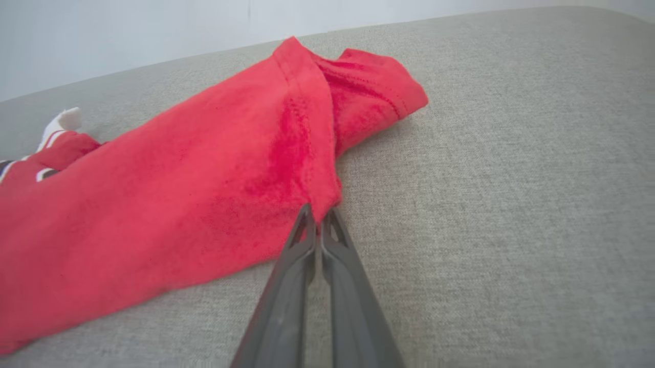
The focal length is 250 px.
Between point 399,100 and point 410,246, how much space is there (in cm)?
7.4

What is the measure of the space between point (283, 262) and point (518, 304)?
0.291 feet

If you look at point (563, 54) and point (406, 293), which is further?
point (563, 54)

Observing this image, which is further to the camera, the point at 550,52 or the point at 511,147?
the point at 550,52

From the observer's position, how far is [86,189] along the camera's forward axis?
4.44 inches

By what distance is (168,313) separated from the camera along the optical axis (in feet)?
0.36

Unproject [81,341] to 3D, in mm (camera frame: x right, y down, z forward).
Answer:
(-116, 64, 110)

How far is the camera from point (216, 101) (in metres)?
0.13

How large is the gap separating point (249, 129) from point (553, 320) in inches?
5.73

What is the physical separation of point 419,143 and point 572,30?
0.702ft

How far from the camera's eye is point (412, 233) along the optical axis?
4.43 inches

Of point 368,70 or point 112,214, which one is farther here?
point 368,70

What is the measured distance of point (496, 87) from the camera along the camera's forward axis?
16.4cm

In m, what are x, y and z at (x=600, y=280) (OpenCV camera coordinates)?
(0.105, 0.030, 0.091)

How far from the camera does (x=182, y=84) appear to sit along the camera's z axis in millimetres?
241

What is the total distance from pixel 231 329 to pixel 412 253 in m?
0.08

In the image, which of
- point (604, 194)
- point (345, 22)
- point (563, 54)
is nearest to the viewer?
point (604, 194)

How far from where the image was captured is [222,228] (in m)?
0.11

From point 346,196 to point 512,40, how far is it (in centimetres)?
21.2

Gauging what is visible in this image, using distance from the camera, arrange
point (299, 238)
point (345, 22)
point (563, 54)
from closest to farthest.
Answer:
1. point (299, 238)
2. point (563, 54)
3. point (345, 22)

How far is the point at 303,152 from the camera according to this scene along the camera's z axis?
114 mm

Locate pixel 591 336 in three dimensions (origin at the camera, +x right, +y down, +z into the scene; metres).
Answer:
(0.093, 0.047, 0.082)

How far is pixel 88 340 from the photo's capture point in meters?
0.11
